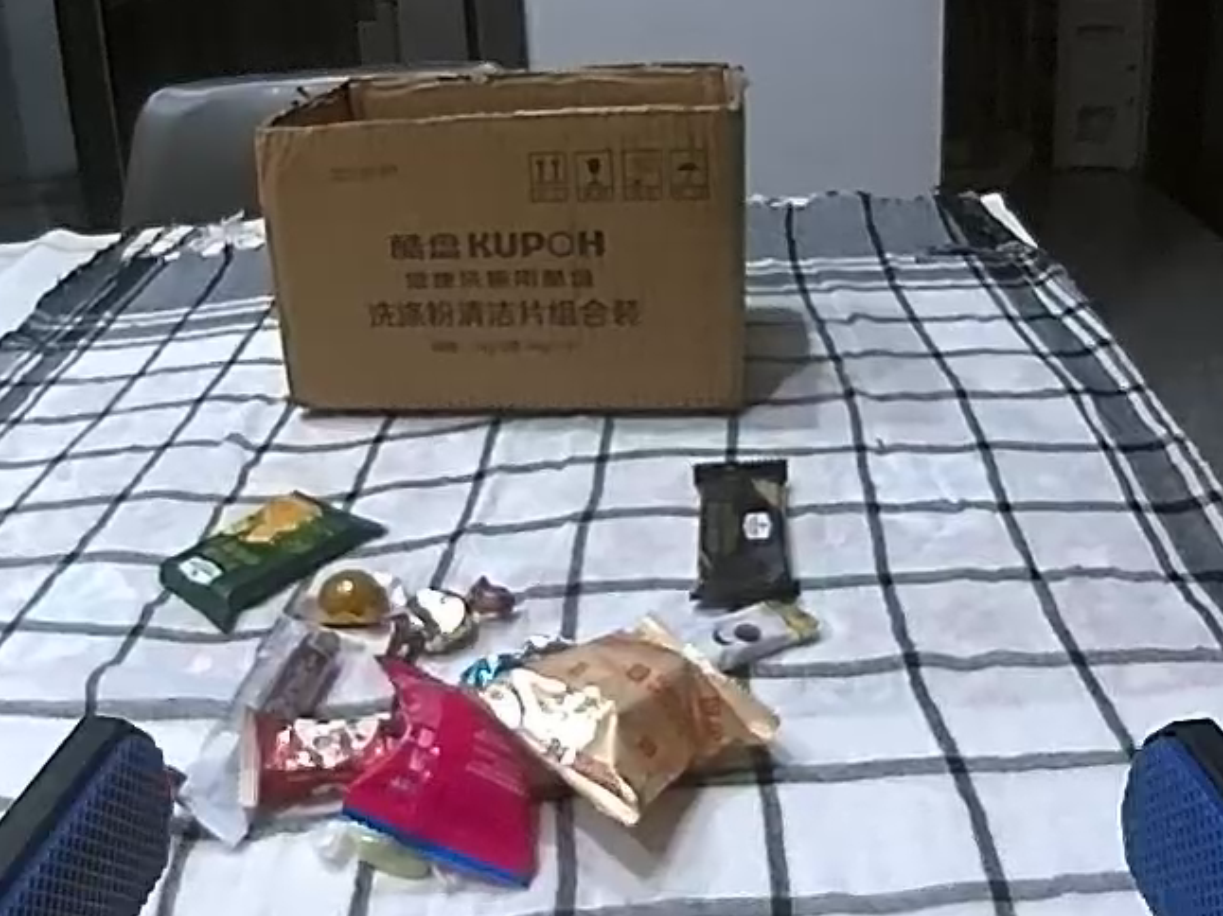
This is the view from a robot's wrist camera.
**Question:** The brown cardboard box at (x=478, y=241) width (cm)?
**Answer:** Roughly 23.1cm

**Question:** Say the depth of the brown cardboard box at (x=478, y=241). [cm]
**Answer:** Roughly 54.3cm

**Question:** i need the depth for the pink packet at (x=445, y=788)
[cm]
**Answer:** Roughly 31.8cm

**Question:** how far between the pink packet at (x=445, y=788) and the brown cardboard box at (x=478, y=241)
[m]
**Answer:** Roughly 0.290m

